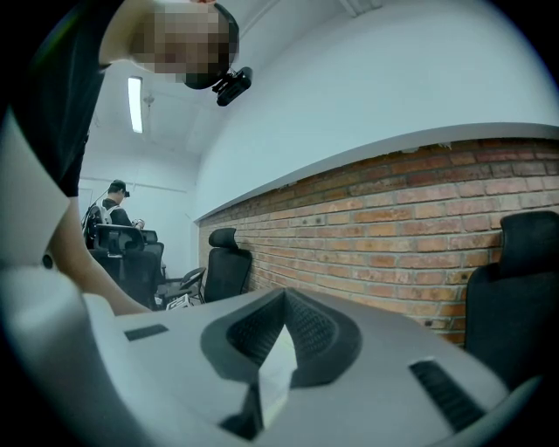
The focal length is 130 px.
Query: Tell me the distance between the surface at [352, 162] and the surface at [391, 200]. In inches, please.
Result: 9.6in.
Query: Need to know if the surface at [175, 209] is further from the camera than the surface at [352, 162].
Result: Yes.
Query: Next, the distance between the surface at [376, 191] and the surface at [173, 207]. In inches, please.
Result: 151.5in.
Query: Does the surface at [394, 261] lie beyond 6.2in of the camera?
Result: Yes.
